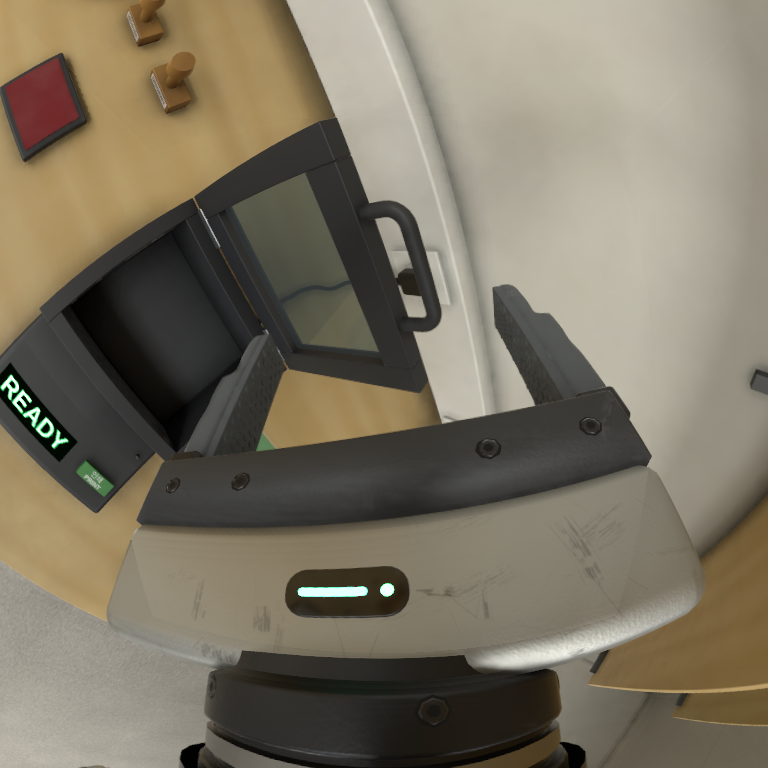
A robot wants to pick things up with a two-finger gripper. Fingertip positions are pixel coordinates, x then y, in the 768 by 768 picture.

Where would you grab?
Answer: [[156, 70], [195, 82]]

